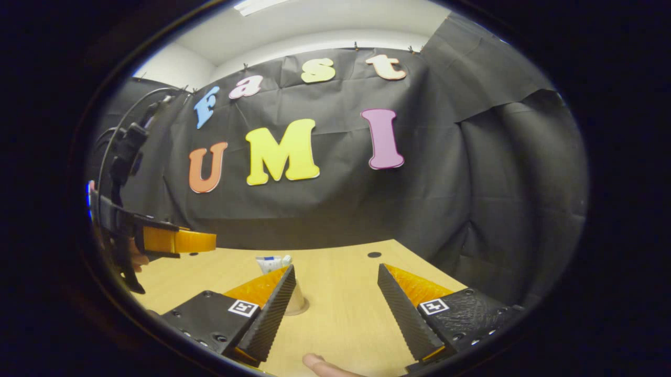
- How far is the spot at pixel (434, 142) from where the picture was taken, in mm? Just the number.
= 654
- How far is the spot at pixel (304, 132) from where the picture was taken, in mm? Just the number.
= 728
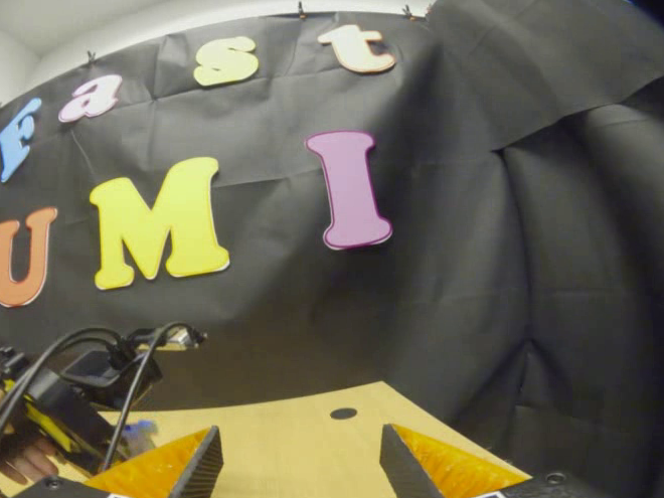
- How far is the spot at pixel (472, 275) from where the picture was taken, in mm? Just the number.
= 717
- How far is the spot at pixel (236, 314) from where the picture was taken, in mm? Just the number.
= 672
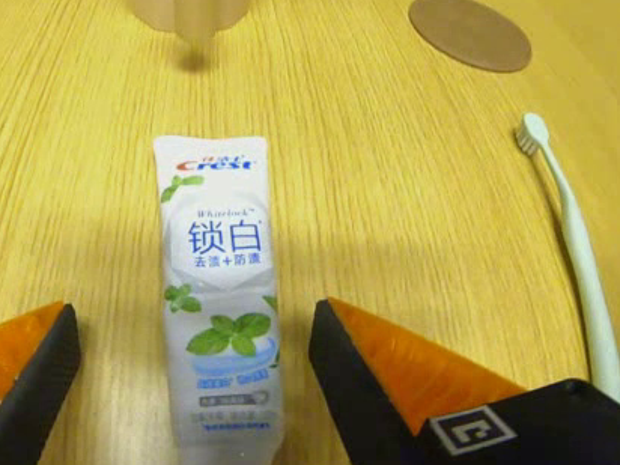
- How far is the spot at pixel (74, 155) from where the picture was taken, in mm? Just the number.
= 196
- How far is the spot at pixel (396, 443) from where the picture was taken, in mm? Just the number.
= 95
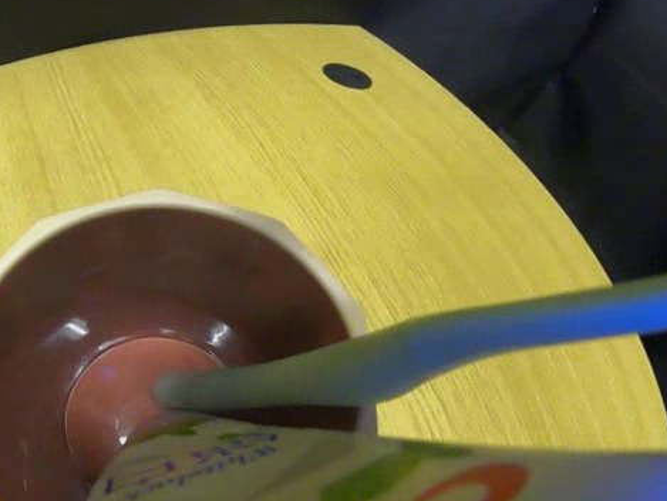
- How far is the spot at pixel (6, 60) from where the picture was taken, in mm? Just the number.
= 252
- How far is the spot at pixel (497, 367) from where the picture was taken, in mm? Just the number.
= 265
